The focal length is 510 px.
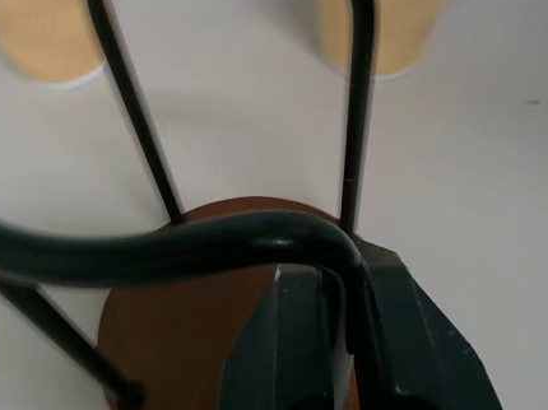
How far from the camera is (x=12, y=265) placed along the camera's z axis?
0.210 ft

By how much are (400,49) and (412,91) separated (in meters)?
0.02

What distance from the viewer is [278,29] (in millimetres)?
285

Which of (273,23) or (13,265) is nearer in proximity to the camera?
(13,265)

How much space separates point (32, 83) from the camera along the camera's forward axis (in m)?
0.27

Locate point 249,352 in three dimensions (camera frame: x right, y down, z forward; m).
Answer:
(-0.003, 0.020, 0.068)

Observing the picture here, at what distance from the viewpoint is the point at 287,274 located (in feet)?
0.26

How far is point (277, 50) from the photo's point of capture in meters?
0.28

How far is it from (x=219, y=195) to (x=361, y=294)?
14.4cm

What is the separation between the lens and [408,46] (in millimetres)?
255

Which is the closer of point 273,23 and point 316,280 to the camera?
point 316,280

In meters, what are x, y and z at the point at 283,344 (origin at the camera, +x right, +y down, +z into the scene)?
(0.001, 0.018, 0.066)

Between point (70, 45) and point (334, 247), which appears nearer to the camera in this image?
point (334, 247)

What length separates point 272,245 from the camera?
64 mm

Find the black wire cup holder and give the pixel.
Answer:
[235,69]

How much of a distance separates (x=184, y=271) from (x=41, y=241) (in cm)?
2.0

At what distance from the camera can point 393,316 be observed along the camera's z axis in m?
0.07
